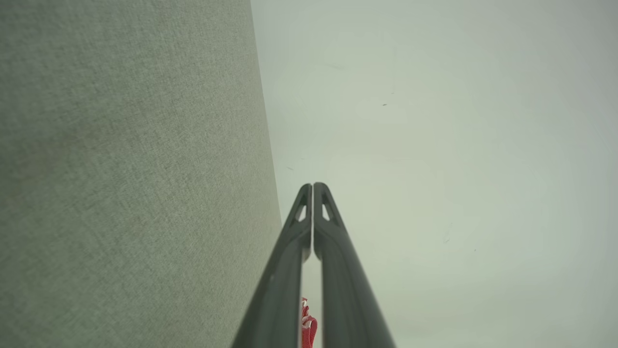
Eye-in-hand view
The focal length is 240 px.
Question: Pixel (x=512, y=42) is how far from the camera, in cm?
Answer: 30.7

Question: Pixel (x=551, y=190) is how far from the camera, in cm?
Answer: 38.8

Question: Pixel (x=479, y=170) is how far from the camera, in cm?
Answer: 39.2

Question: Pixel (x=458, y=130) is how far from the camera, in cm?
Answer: 37.9

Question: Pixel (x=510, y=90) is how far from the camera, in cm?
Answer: 33.8

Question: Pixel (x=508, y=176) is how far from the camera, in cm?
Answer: 38.1

